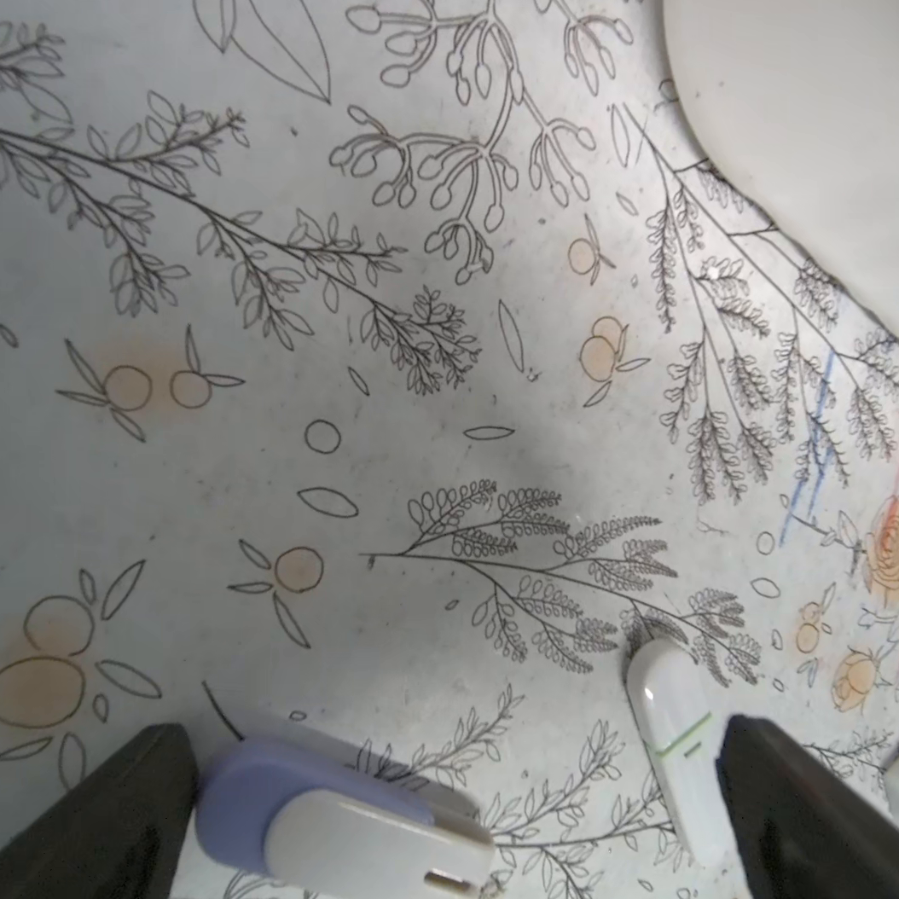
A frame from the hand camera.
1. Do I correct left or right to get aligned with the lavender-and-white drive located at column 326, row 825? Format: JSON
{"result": "left"}
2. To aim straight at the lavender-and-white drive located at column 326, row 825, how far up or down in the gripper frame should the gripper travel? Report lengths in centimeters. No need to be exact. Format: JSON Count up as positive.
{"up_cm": -2}
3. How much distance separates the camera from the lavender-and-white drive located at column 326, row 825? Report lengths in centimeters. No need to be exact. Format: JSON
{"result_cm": 10}
